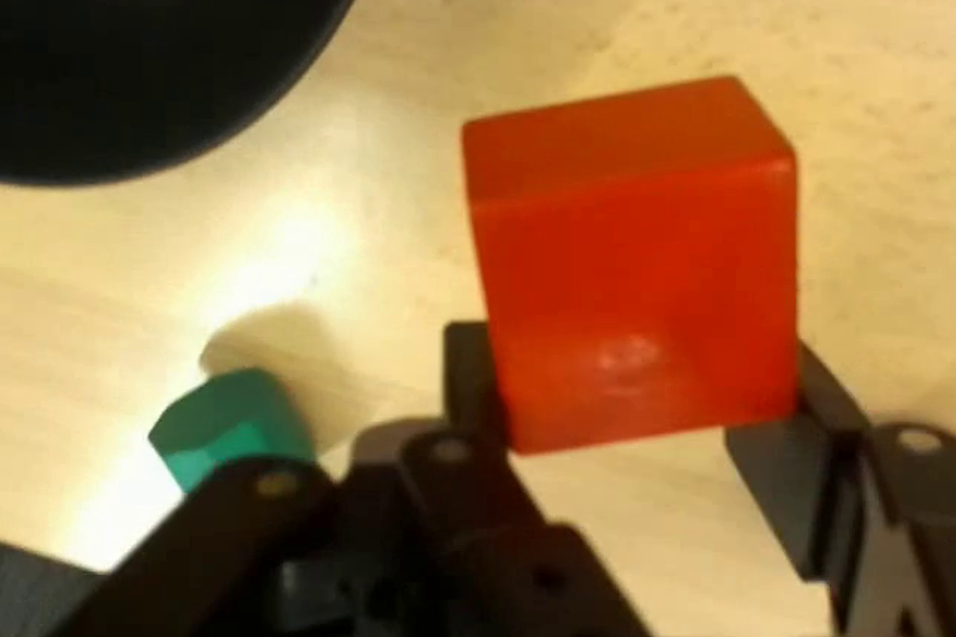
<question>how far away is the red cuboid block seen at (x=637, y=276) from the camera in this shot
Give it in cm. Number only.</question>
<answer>12.8</answer>
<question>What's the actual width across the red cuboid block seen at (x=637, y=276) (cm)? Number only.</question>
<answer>3.7</answer>
